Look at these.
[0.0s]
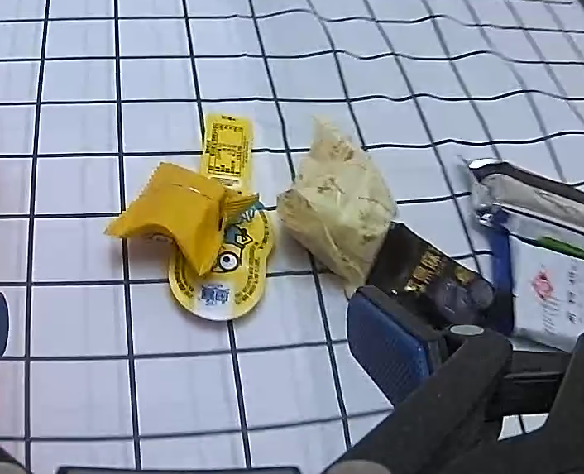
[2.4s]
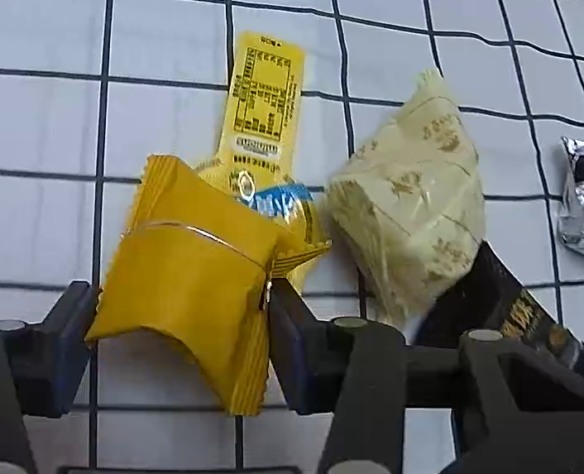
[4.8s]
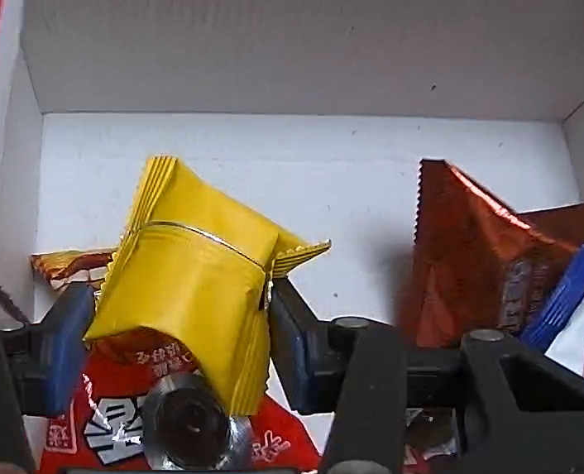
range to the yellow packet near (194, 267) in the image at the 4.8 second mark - 13.5 cm
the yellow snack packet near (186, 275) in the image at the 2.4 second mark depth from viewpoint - 13.6 cm
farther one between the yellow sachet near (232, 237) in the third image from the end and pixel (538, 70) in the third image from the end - pixel (538, 70) in the third image from the end
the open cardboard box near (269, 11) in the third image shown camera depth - 21.6 cm
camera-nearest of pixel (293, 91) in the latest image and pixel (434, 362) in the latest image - pixel (434, 362) in the latest image
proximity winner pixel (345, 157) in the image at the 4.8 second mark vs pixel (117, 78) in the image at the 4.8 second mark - pixel (117, 78) in the image at the 4.8 second mark
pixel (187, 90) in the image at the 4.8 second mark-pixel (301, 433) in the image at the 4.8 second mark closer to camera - pixel (301, 433) in the image at the 4.8 second mark
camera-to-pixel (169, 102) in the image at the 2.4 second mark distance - 21.4 cm
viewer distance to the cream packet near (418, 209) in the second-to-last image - 18.5 cm
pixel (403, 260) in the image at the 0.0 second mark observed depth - 29.7 cm
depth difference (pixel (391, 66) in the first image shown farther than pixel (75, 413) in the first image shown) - 15.2 cm
